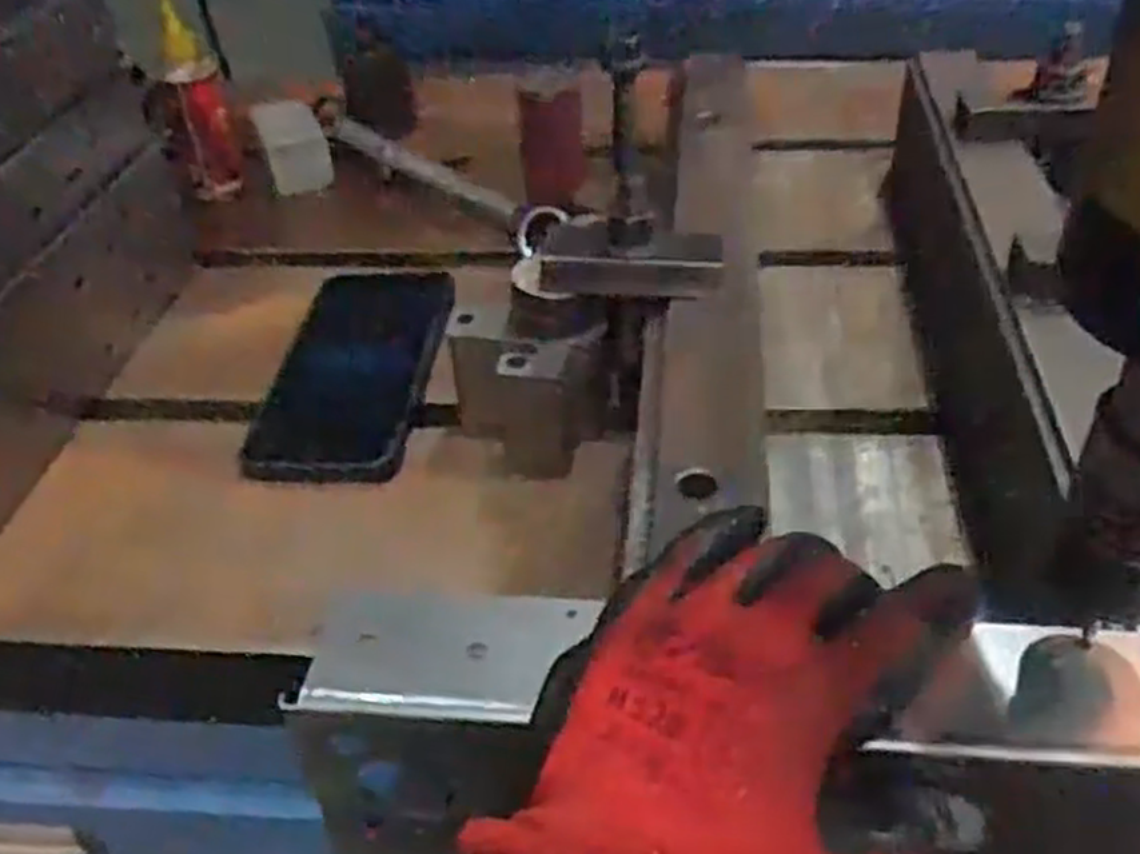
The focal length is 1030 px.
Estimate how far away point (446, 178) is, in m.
0.69
